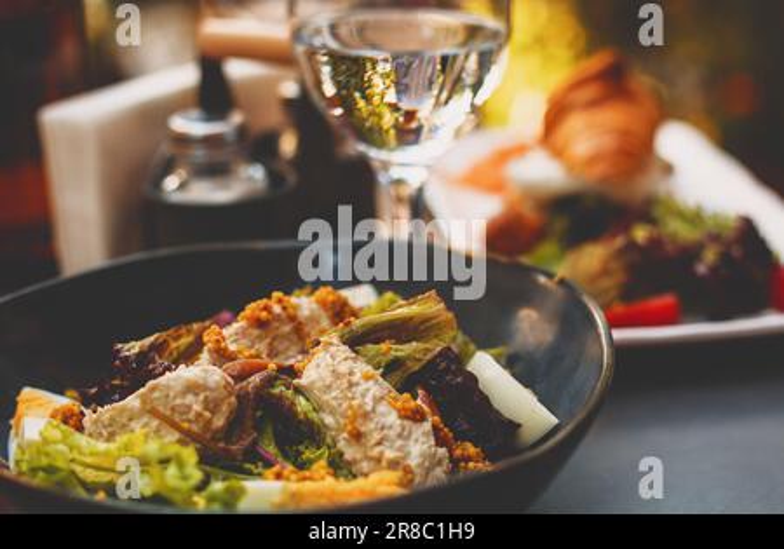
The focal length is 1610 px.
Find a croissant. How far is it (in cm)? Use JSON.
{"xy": [603, 122], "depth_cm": 82.8}
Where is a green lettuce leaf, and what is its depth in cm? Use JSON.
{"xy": [103, 474], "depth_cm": 44.9}
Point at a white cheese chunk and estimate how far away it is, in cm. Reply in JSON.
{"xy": [513, 399], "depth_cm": 48.7}
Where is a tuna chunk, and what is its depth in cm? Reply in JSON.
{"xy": [276, 328], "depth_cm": 50.1}
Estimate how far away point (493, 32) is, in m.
0.612
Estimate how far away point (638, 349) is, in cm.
59.3
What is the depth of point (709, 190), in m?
0.813
